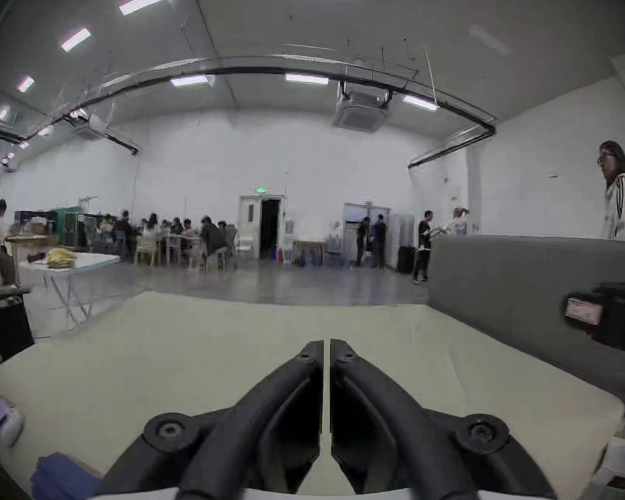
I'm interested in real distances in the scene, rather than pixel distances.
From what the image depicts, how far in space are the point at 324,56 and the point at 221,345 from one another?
591.2 cm

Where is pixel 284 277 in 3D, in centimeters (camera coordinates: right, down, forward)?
(-62.9, 62.4, 485.0)

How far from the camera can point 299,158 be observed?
699.2 cm

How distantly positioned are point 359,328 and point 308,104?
748.7cm

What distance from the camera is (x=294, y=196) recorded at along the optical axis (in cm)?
708.2

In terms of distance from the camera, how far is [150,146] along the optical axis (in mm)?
6276

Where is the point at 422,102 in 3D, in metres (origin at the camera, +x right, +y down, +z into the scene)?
(3.254, -4.427, 5.063)

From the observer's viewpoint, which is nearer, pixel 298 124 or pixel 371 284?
pixel 371 284

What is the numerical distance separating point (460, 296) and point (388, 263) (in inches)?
259.84

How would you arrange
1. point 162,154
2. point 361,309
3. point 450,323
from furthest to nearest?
1. point 162,154
2. point 361,309
3. point 450,323

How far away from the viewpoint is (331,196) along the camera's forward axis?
7218mm

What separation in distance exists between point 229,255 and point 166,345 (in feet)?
15.481

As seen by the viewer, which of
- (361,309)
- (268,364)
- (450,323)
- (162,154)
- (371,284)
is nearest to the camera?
(268,364)

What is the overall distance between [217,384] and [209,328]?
409mm

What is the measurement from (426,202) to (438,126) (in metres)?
3.025

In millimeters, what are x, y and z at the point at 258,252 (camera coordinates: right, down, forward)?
(-1784, 73, 7176)

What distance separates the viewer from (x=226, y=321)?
100.7cm

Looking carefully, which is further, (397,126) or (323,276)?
(397,126)

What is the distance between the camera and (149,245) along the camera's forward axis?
4.211 m

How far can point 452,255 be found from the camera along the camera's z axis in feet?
3.844

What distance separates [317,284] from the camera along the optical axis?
14.949 feet

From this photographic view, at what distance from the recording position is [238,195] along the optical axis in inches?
270.58

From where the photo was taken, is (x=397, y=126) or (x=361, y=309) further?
(x=397, y=126)
